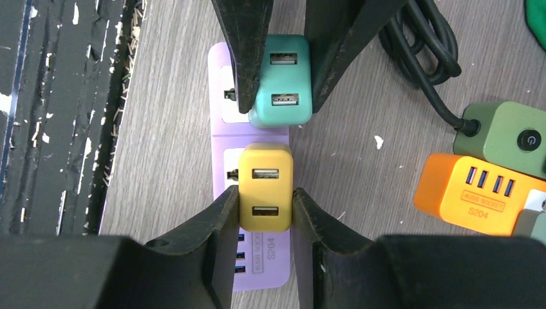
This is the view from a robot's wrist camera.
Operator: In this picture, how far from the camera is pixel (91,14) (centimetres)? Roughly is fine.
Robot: 19
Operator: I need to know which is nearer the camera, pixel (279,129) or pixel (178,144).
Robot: pixel (279,129)
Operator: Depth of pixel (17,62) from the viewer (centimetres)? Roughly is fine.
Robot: 19
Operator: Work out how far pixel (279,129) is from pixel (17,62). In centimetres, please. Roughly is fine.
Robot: 18
